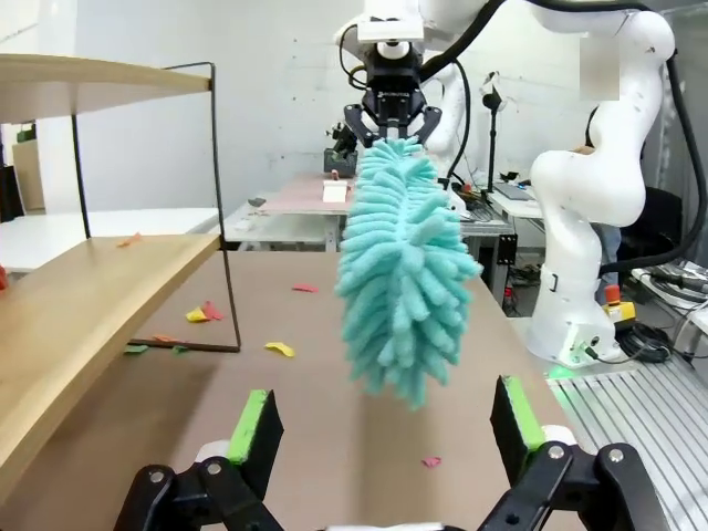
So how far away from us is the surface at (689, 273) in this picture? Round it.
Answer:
I'd say 81 centimeters.
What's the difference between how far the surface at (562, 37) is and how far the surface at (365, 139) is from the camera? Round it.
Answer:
by 237 centimeters
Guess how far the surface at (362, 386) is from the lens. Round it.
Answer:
It's about 45 centimeters away.
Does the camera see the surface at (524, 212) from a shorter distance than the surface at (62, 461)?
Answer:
No
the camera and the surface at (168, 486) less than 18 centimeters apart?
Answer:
Yes
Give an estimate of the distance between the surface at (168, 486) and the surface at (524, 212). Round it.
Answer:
It's about 188 centimeters.
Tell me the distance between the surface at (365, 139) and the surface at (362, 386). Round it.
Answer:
Roughly 30 centimeters.
